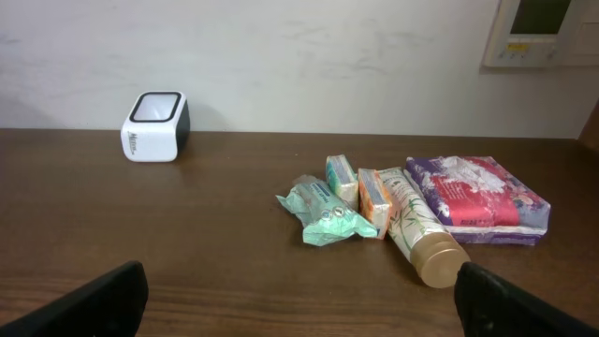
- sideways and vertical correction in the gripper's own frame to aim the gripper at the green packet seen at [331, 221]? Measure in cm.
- Move the gripper 3.5 centimetres right and 11.2 centimetres down.
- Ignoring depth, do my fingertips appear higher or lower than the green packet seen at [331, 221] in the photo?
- In the photo, the fingertips appear lower than the green packet seen at [331, 221].
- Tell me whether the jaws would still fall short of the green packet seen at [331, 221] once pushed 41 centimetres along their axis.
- No.
